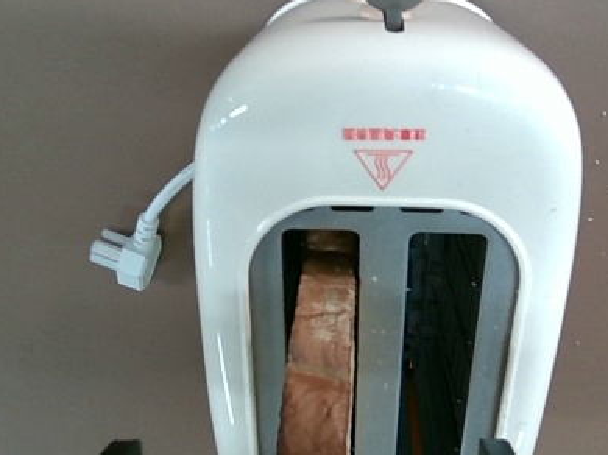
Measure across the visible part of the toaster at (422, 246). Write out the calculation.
Real span ≈ 12.3 cm
Endpoints: (195, 246), (574, 246)
Apparent span = 574 - 195 = 379 px
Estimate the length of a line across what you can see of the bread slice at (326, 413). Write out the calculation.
Real span ≈ 1.9 cm
Endpoints: (280, 411), (352, 415)
Apparent span = √((352 - 280)² + (415 - 411)²) = 72 px
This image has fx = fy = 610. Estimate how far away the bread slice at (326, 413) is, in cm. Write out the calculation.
Distance = focal length · real span / apparent span = 610 · 1.9 / 72 = 16.1 cm
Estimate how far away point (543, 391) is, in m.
0.224
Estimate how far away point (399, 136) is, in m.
0.177
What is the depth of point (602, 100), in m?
0.334
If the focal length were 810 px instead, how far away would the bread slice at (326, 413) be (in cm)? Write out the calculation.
Distance = focal length · real span / apparent span = 810 · 1.9 / 72 = 21.4 cm
